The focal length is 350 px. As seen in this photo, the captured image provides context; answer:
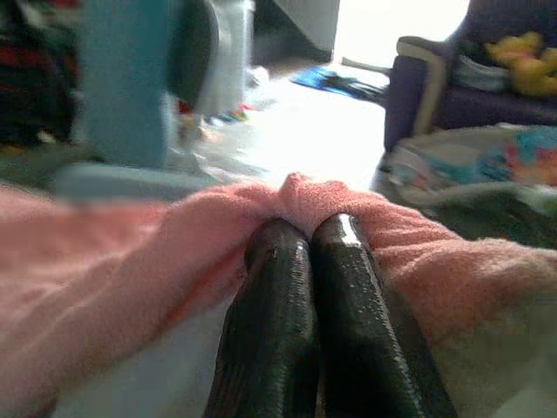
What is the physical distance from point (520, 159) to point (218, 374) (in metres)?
1.259

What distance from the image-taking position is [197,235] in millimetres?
99

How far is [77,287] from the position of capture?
110 mm

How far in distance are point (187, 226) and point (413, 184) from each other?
1004 mm

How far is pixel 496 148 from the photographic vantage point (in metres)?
1.094

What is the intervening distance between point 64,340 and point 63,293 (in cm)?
2.5

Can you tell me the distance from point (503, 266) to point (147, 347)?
85mm

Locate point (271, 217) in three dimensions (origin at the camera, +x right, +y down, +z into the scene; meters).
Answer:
(-0.002, 0.003, 0.099)

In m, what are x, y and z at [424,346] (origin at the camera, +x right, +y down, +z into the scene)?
(0.024, 0.023, 0.058)

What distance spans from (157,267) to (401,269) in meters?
0.064

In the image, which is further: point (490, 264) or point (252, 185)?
point (252, 185)

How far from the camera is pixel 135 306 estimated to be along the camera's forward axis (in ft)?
0.308

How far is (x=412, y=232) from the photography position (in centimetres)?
9.5

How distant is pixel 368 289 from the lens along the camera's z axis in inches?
2.46

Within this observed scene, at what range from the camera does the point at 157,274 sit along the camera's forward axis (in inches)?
3.81

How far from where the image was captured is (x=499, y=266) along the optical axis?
6.6 centimetres

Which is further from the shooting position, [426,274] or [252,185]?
[252,185]

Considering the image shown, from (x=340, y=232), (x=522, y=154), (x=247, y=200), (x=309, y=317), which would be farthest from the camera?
(x=522, y=154)

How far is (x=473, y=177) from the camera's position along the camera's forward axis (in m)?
1.091

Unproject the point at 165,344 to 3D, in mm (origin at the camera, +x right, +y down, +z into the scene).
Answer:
(-29, 36, 92)

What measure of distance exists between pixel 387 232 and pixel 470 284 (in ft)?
0.091

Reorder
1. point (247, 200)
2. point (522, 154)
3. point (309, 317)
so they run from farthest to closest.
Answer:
point (522, 154) > point (247, 200) > point (309, 317)

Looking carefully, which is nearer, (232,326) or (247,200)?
(232,326)
